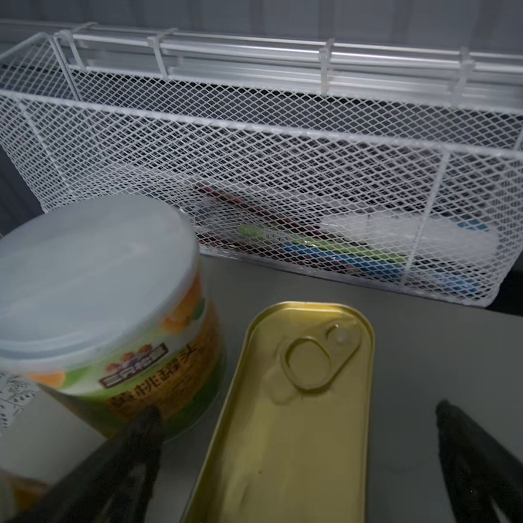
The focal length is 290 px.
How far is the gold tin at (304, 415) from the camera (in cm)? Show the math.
Actual size ≈ 5.5 cm
Endpoints: (222, 411), (369, 419)
Apparent size = √((369 - 222)² + (419 - 411)²) = 147 px
Depth = focal length · actual size / apparent size = 290 · 5.5 / 147 = 10.9 cm
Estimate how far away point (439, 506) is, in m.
0.125
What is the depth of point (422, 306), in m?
0.196
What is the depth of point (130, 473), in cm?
7.8
